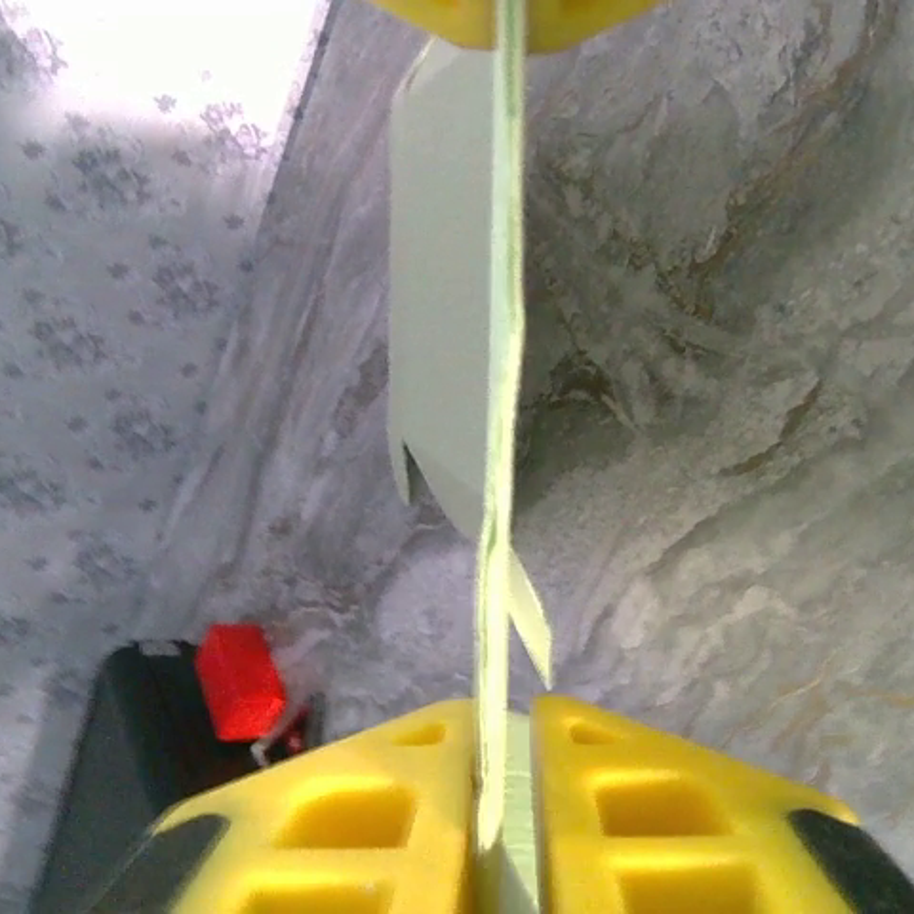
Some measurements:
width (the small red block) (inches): 1.6
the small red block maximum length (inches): 2.6
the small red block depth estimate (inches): 15.9
